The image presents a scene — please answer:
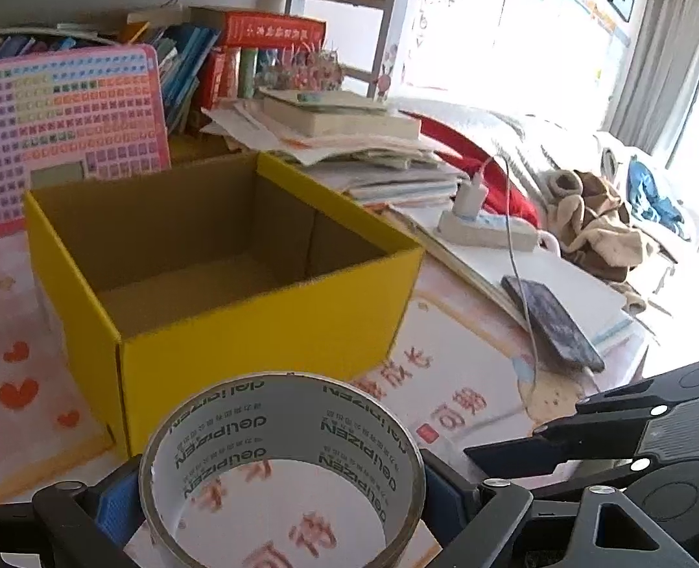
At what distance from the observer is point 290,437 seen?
0.163 m

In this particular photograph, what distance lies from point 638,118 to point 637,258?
2220mm

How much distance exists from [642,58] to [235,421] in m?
3.949

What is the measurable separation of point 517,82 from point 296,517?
1960 millimetres

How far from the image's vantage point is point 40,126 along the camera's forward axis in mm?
474

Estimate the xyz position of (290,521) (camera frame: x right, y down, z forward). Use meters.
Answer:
(-0.034, 0.145, 0.271)

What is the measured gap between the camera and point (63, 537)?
64mm

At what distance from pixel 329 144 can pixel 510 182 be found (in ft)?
2.559

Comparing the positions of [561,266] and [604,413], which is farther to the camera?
[561,266]

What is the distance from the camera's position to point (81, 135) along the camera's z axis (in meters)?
0.515

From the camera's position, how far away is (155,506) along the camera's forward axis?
0.102m

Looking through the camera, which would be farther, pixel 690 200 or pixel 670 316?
pixel 690 200

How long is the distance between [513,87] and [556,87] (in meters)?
0.506

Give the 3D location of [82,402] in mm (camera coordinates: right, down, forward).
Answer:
(-191, 82, 304)

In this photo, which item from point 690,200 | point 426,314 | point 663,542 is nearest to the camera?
point 663,542

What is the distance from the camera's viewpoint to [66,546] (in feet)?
0.202

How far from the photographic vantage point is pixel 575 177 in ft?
5.478

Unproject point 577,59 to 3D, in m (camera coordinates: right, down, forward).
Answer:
(1.222, -1.198, 2.166)

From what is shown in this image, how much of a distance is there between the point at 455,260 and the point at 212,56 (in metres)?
0.472

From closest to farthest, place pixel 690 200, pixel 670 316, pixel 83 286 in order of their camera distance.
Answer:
pixel 83 286, pixel 670 316, pixel 690 200

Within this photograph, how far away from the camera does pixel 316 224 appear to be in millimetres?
438

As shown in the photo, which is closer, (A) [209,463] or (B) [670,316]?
(A) [209,463]

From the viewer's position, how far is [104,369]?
23.1 cm
